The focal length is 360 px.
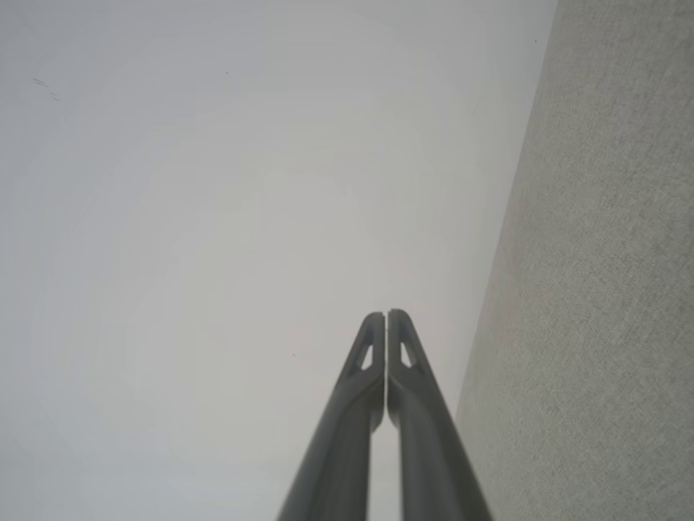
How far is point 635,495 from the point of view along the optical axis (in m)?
0.16

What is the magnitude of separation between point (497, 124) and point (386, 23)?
20.1 cm

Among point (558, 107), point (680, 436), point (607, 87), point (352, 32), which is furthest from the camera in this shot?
point (352, 32)

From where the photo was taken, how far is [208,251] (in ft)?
1.85

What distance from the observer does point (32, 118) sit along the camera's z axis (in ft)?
1.60

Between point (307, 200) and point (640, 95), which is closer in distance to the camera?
point (640, 95)

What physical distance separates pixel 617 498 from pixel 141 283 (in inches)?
24.69

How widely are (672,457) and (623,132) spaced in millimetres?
163

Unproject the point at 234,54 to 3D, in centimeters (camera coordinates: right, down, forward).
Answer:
(-14.1, -26.0, 46.1)

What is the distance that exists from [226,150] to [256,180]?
55 millimetres

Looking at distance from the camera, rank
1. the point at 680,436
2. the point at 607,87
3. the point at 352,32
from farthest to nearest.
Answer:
the point at 352,32 → the point at 607,87 → the point at 680,436

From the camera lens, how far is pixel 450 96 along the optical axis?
18.77 inches

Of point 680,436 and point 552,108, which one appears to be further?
point 552,108

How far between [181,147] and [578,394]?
1.726 ft

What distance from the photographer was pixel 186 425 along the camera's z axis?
705mm

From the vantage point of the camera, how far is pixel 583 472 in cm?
20.7

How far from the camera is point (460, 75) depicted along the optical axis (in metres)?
0.47

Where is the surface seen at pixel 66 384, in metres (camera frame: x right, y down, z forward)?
(-0.496, 0.221, 0.665)

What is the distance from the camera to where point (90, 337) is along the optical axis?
0.63 meters

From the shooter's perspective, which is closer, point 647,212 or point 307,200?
point 647,212

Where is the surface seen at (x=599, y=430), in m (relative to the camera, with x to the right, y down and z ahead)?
(0.146, 0.099, 0.192)

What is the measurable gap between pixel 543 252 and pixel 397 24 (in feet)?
1.17

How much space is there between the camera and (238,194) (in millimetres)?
531
